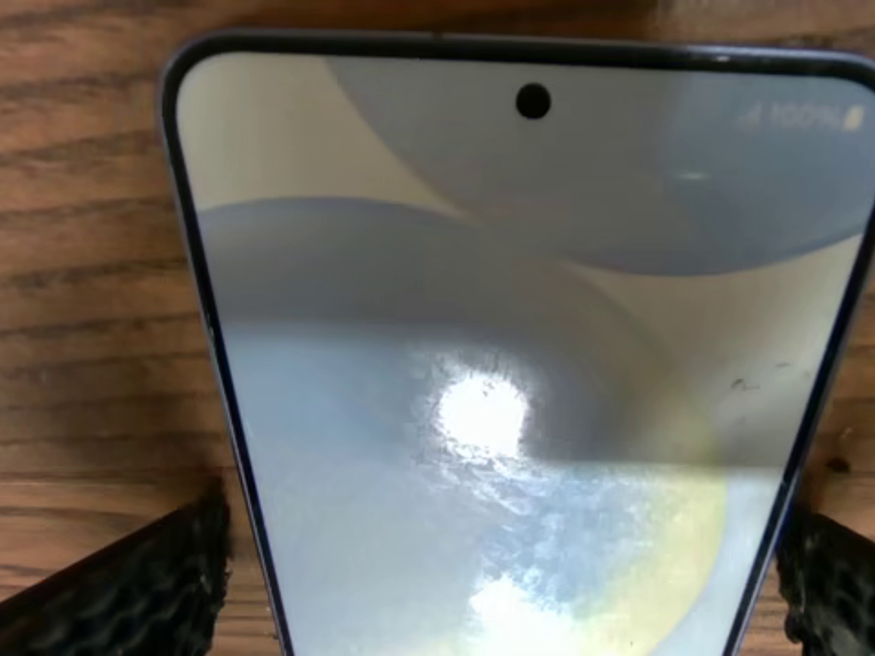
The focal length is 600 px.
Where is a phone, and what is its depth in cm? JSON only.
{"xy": [535, 234], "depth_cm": 6.4}
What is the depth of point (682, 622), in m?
0.094
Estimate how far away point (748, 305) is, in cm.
6.8
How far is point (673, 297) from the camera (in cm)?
6.8
